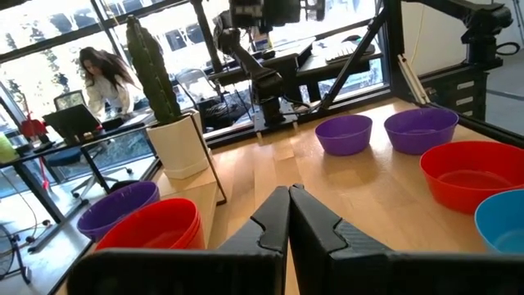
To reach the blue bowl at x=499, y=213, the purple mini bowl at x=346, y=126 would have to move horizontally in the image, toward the right.
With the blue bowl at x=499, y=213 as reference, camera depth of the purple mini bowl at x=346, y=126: farther.
